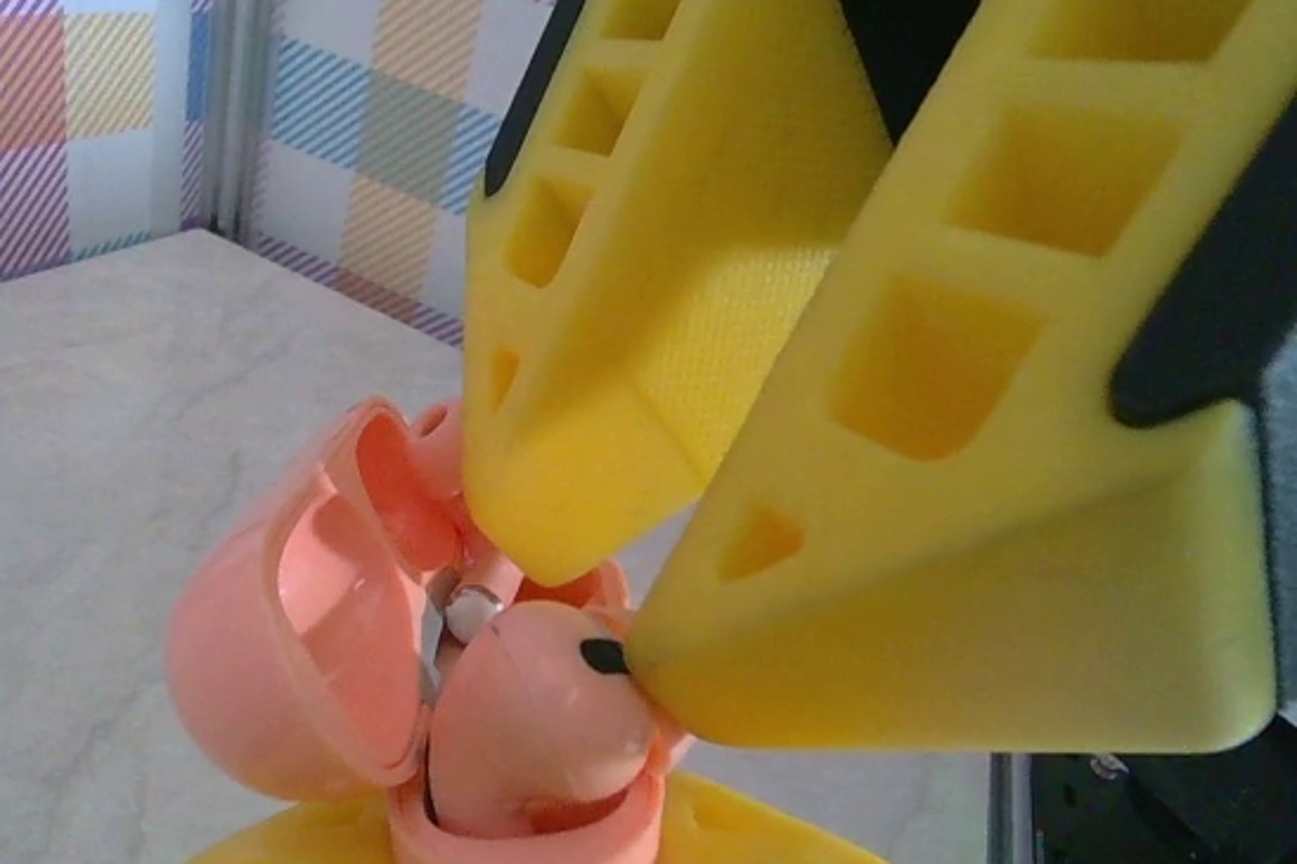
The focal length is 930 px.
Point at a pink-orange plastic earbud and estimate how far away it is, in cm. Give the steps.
Position in the image: (543, 727)
Endpoints: (541, 602), (541, 829)
Apparent size = 829 - 602 = 227 px
Physical size ≈ 1.7 cm
Depth = focal length × physical size / apparent size = 930 × 1.7 / 227 = 7.0 cm
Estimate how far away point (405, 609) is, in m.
0.079
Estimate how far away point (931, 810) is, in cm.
46.4
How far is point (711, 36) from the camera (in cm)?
7.6
